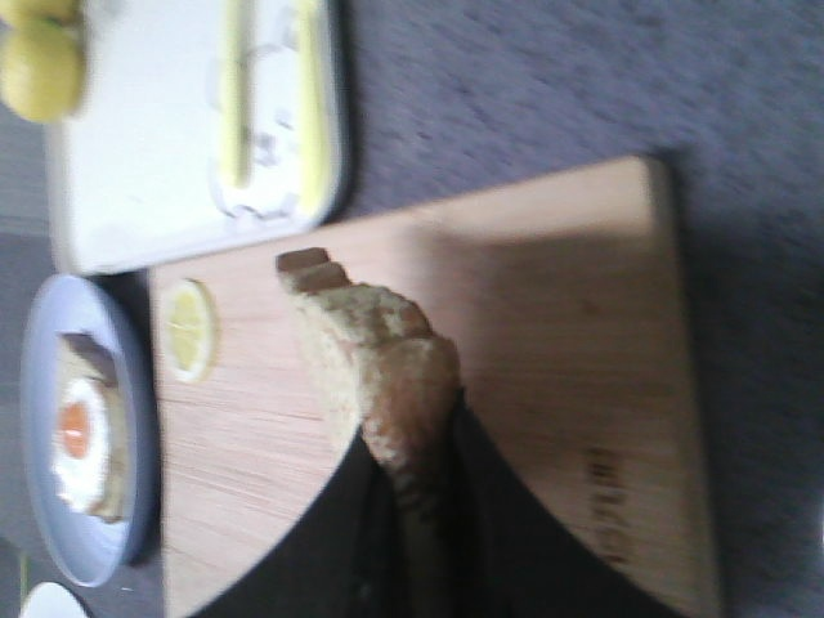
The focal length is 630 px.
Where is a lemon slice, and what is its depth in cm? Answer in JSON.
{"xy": [189, 322], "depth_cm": 36.8}
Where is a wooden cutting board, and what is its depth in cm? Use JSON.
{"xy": [547, 273], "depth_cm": 20.8}
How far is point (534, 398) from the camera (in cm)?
21.0
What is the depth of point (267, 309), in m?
0.32
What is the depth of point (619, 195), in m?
0.19
